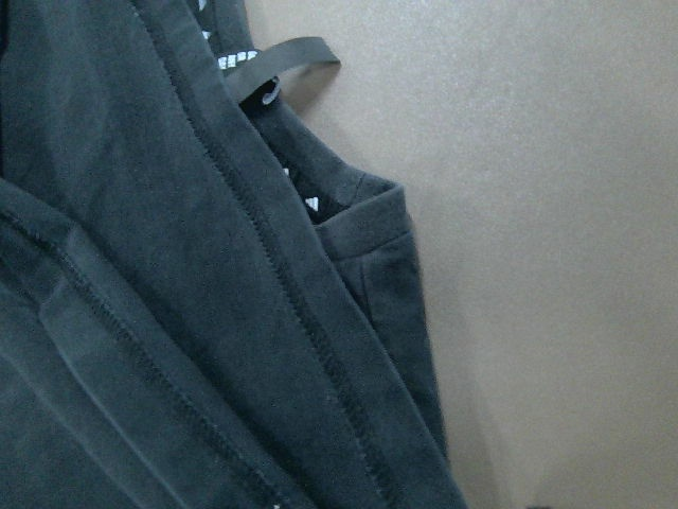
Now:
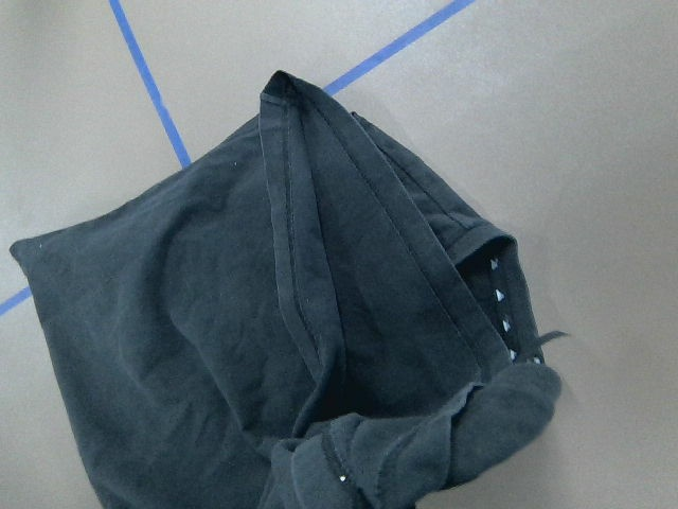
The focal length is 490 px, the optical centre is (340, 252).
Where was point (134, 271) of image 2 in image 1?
out of view
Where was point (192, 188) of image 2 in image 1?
out of view
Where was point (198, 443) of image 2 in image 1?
out of view
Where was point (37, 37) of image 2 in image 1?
out of view
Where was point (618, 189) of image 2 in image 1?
out of view
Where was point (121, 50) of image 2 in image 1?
out of view
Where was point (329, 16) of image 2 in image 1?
out of view
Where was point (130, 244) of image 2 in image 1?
out of view
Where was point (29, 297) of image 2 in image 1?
out of view
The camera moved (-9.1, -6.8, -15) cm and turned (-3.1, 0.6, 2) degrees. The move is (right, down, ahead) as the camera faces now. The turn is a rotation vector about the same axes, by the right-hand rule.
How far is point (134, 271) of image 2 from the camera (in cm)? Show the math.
Same point in image 1: out of view, so can't triangulate
Estimated depth: about 40.6 cm
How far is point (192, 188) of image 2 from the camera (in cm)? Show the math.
Same point in image 1: out of view, so can't triangulate
Estimated depth: about 38.8 cm
